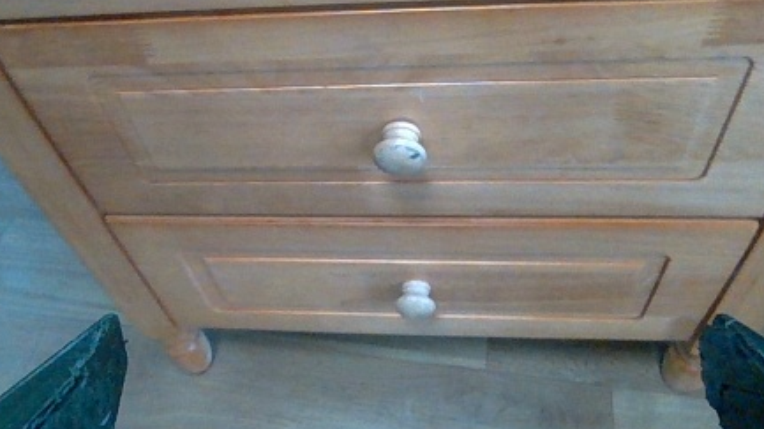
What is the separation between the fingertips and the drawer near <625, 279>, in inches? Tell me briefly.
14.3 inches.
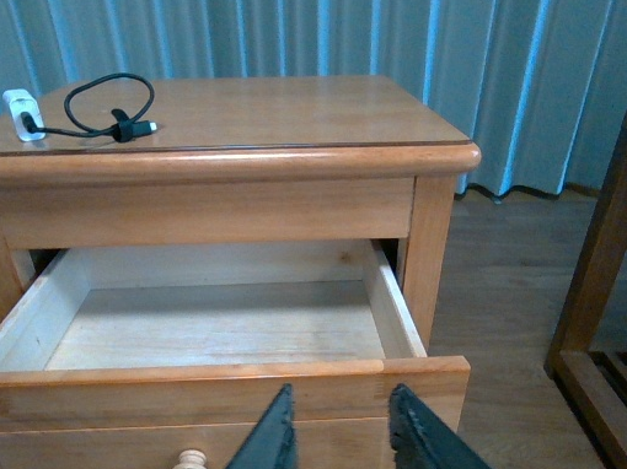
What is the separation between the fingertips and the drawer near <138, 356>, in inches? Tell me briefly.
16.5 inches.
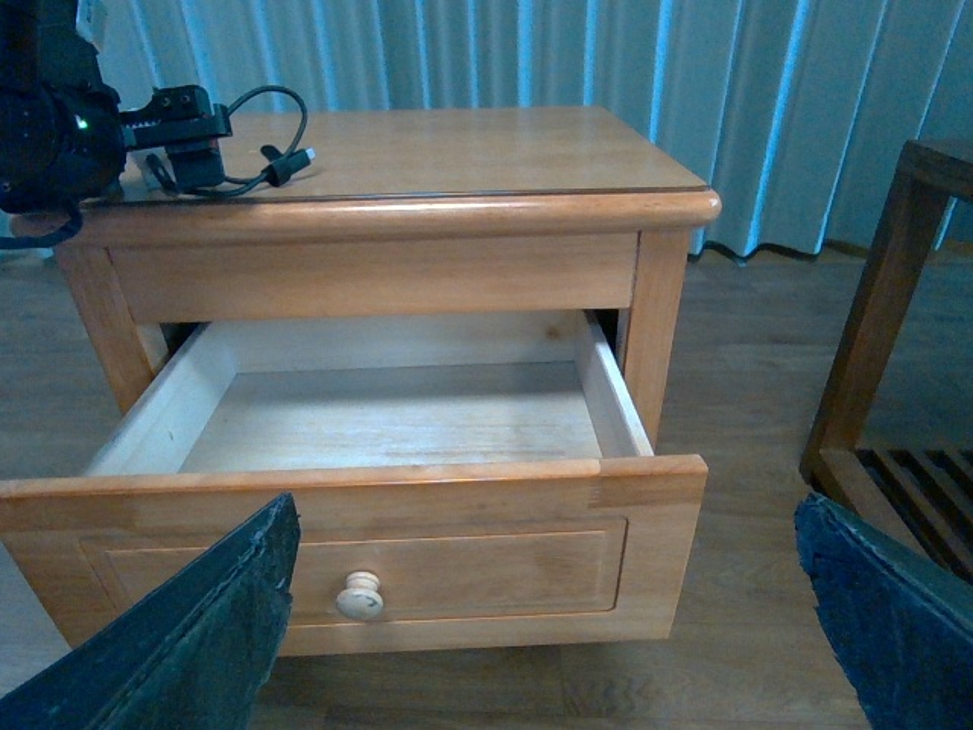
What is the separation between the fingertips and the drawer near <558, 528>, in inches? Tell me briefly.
9.3 inches.
